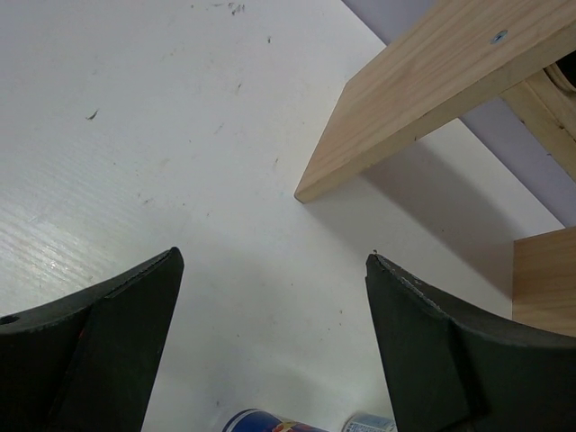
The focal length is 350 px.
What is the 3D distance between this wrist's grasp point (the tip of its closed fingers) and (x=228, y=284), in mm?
155

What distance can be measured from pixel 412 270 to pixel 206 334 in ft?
0.849

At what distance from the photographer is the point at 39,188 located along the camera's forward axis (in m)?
0.241

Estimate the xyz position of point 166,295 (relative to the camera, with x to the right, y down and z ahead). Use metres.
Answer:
(-0.045, 0.029, 0.132)

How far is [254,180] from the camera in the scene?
0.337 meters

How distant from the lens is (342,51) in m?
0.468

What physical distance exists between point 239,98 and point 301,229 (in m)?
0.146

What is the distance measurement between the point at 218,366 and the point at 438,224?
34.4cm

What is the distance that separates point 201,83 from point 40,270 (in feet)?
0.694

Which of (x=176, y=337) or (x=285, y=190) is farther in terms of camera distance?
(x=285, y=190)

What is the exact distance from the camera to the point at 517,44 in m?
0.190

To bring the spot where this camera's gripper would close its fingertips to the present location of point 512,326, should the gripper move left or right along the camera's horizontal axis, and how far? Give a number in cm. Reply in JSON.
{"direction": "right", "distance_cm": 5.5}

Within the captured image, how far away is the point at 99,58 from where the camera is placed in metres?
0.291

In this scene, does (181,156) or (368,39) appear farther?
(368,39)

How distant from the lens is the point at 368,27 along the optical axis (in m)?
0.523

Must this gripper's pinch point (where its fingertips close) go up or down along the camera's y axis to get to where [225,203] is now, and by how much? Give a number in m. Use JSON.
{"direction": "up", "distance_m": 0.031}

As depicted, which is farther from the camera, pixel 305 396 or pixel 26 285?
pixel 305 396

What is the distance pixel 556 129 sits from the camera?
206 millimetres

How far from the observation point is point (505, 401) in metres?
0.058

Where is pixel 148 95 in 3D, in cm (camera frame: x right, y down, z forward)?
(-12.0, -10.7, 30.5)

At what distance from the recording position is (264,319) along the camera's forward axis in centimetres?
30.1

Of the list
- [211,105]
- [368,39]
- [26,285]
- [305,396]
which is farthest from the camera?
[368,39]

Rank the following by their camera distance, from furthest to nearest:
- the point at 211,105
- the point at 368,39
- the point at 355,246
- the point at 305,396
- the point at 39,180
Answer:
1. the point at 368,39
2. the point at 355,246
3. the point at 211,105
4. the point at 305,396
5. the point at 39,180

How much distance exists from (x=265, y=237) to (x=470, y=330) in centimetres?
26.2

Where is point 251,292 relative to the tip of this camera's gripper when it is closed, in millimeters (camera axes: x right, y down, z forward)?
(-24, 45, 153)

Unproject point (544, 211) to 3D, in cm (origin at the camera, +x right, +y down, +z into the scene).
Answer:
(48.5, -1.2, 65.7)

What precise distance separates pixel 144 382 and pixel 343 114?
1.093 ft
